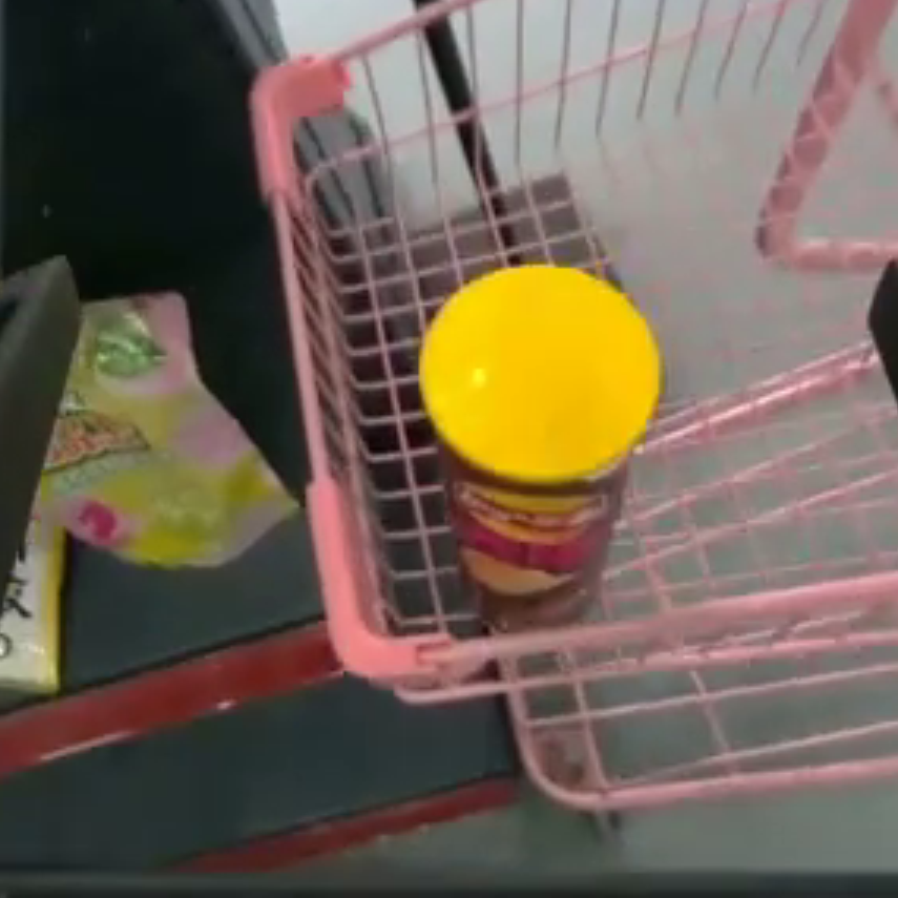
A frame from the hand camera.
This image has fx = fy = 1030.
A grasp on the yellow lid requires a jaw opening of about 6.9cm.
The distance between the camera and the yellow lid comes out to 30.3cm.
